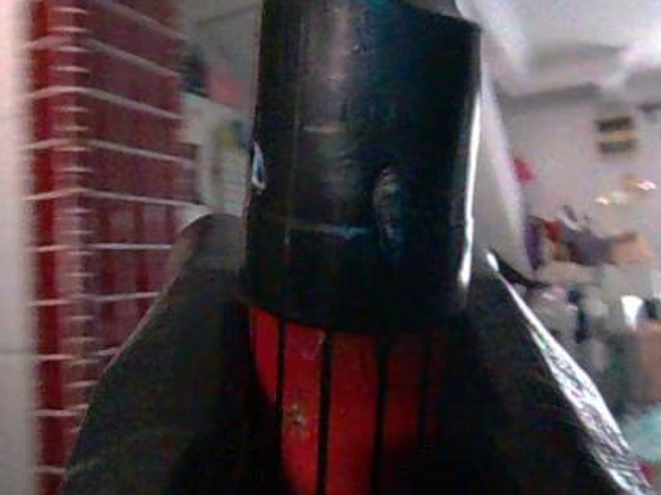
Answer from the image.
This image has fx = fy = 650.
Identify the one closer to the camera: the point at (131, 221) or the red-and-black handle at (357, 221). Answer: the red-and-black handle at (357, 221)
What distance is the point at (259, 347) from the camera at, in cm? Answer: approximately 6.2 centimetres
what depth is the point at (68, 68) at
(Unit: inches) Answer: approximately 21.1 inches
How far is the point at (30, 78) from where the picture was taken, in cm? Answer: approximately 55.6 centimetres
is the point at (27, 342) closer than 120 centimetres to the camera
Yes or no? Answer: yes
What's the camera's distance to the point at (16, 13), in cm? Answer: approximately 56.8 centimetres
